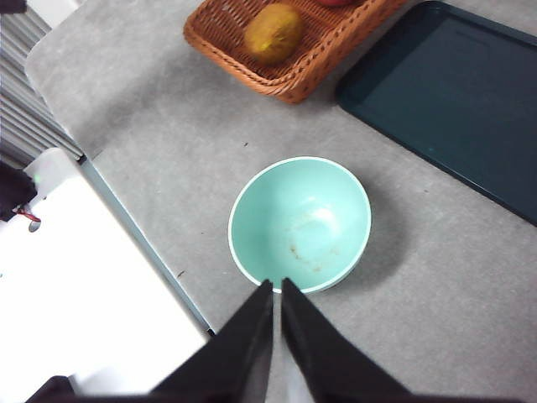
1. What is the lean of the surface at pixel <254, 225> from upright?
Around 26 deg
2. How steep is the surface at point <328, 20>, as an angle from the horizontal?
Around 6 deg
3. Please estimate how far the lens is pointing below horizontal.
Around 59 deg
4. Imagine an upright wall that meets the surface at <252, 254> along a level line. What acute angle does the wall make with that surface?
Around 23 deg
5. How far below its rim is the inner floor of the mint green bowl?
Around 0.051 m
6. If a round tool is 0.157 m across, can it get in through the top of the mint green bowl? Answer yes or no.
No
